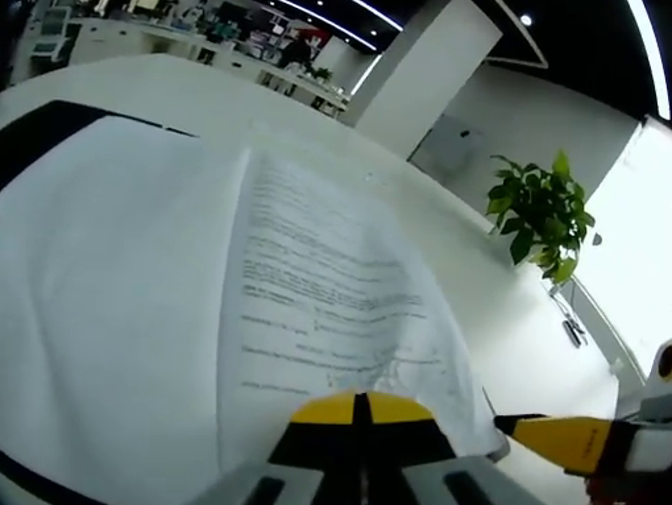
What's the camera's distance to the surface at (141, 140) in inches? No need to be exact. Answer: About 8 in from the camera.
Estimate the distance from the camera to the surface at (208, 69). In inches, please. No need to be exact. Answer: The camera is 26 in from the surface at (208, 69).
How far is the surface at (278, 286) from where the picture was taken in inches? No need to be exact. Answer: 6 in from the camera.
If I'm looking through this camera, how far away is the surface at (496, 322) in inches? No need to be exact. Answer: Looks like 12 in.
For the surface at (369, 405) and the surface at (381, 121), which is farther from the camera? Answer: It would be the surface at (381, 121).
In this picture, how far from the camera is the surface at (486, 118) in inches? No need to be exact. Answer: Roughly 108 in.
